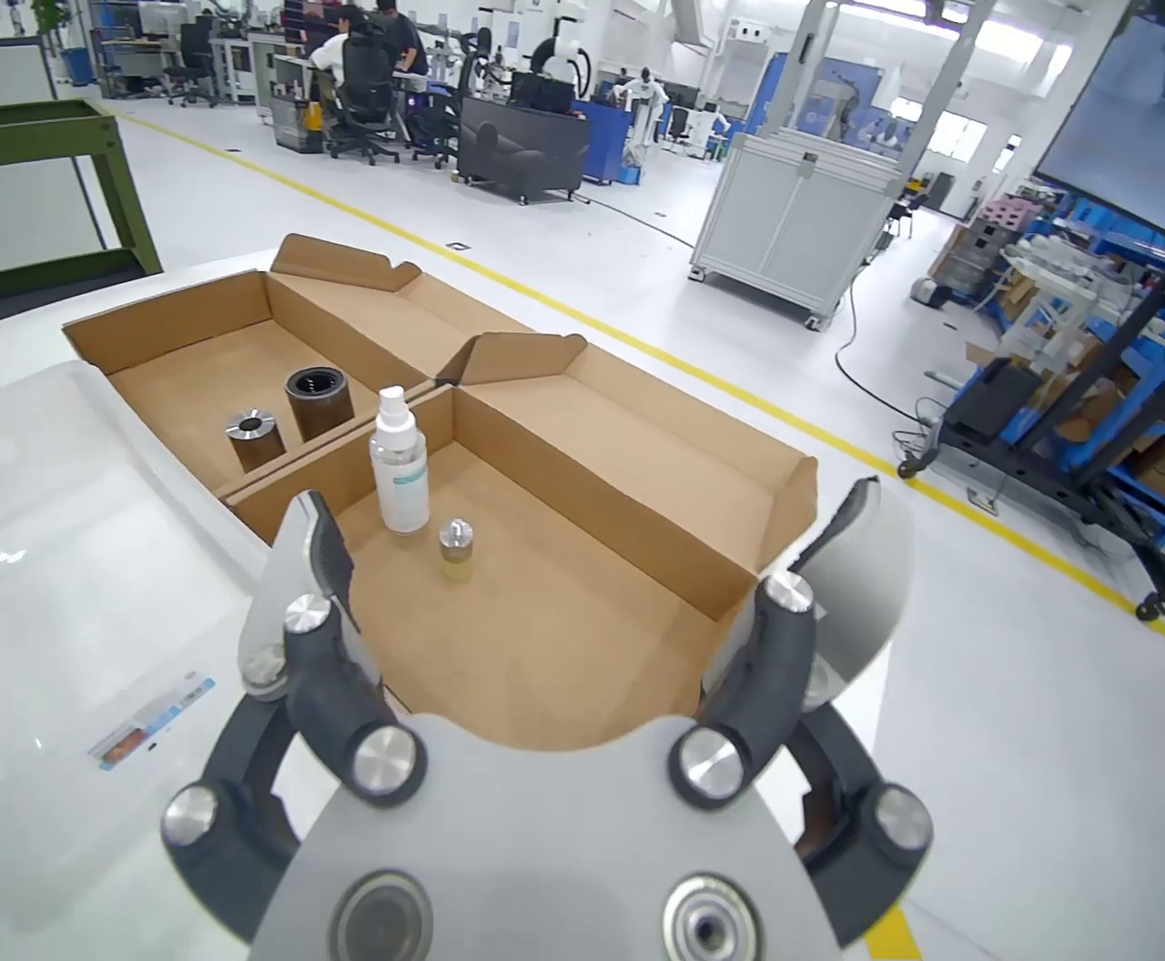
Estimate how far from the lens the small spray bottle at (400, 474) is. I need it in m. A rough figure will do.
Approx. 0.32 m
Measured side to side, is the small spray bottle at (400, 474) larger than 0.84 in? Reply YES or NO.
YES
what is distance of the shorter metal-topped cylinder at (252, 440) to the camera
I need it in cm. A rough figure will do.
Approx. 36 cm
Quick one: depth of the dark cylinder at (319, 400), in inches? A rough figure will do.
Approx. 15 in
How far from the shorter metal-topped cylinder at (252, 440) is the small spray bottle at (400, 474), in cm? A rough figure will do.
Approx. 15 cm
